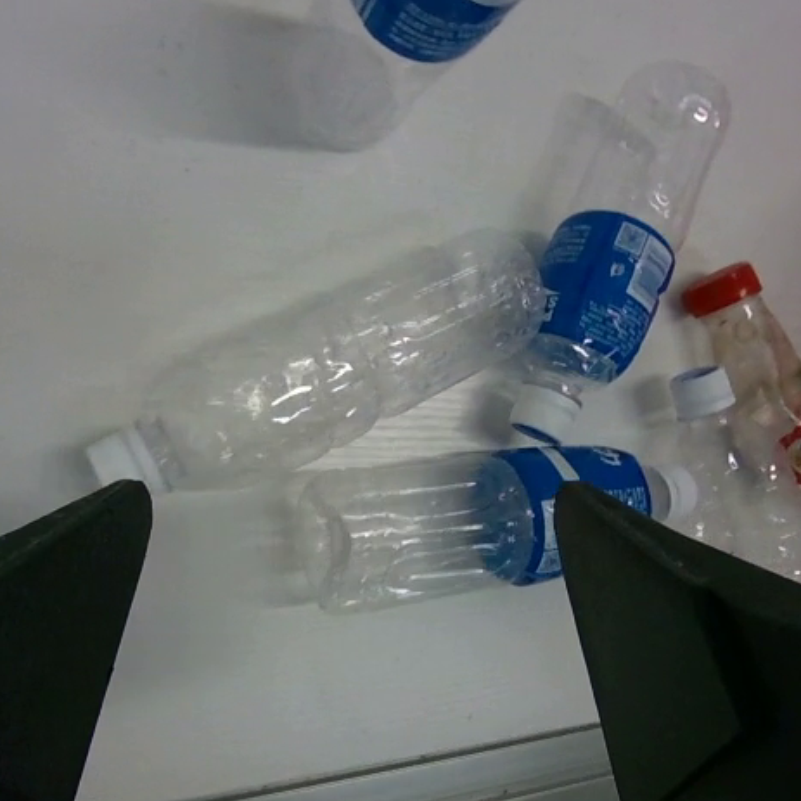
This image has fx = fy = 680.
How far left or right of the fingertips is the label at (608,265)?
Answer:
0.117 m to the right
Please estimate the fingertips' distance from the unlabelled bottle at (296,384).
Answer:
Around 0.182 m
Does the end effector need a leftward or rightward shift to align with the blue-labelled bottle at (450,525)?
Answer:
Right
